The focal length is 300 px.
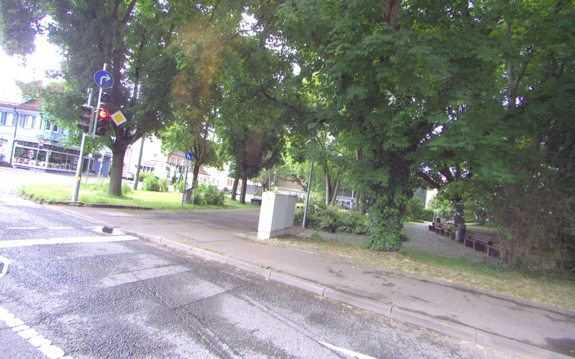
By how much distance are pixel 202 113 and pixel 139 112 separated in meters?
3.80

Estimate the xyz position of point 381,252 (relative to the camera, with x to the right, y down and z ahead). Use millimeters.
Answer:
(2616, 1781, 8360)

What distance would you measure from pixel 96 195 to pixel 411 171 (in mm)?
15202

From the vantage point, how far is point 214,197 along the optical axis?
71.9ft

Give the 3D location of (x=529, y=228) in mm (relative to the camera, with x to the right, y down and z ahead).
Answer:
(5893, 962, 7221)

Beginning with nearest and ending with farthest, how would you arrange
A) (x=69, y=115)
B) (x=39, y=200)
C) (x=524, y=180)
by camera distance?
(x=524, y=180) < (x=39, y=200) < (x=69, y=115)

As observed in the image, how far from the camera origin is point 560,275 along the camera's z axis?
8.48 meters

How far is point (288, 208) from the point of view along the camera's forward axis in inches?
382

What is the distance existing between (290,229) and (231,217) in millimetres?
5677

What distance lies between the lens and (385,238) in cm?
845

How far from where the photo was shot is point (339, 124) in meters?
7.87

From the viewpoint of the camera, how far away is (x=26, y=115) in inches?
1456

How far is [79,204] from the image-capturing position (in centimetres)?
1050

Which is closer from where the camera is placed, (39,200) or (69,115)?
(39,200)

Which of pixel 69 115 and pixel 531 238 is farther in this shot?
pixel 69 115

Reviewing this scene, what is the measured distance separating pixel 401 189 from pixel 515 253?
3.42 metres

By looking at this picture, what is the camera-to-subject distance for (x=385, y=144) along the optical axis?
6.72 m

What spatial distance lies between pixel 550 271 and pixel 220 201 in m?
18.8

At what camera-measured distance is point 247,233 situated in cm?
996

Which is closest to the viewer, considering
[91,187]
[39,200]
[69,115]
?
[39,200]

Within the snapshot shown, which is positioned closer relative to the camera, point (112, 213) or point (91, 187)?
point (112, 213)

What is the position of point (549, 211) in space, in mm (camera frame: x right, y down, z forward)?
(6536, 571, 7416)

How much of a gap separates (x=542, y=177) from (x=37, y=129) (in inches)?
1893
